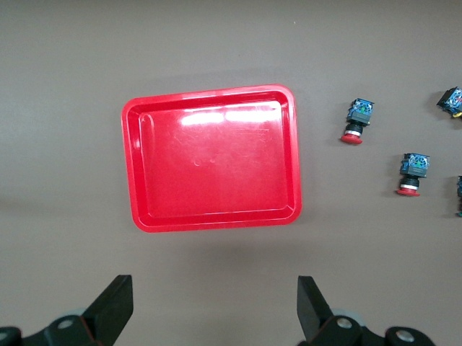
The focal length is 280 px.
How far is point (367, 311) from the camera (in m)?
0.566
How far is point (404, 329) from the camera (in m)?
0.098
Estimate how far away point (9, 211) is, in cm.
60.3
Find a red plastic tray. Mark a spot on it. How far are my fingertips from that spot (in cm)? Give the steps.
Where the fingertips would meet: at (215, 281), depth: about 16.4 cm
Red plastic tray: at (212, 155), depth: about 55.8 cm
Forward = object depth - fingertip depth = 55.8 - 16.4 = 39.4 cm
Right of the fingertips: about -3.1 cm
Down from the fingertips: about -10.4 cm
Straight-line distance = sqrt(forward^2 + right^2 + down^2) = sqrt(39.4^2 + (-3.1)^2 + (-10.4)^2) = 40.9 cm
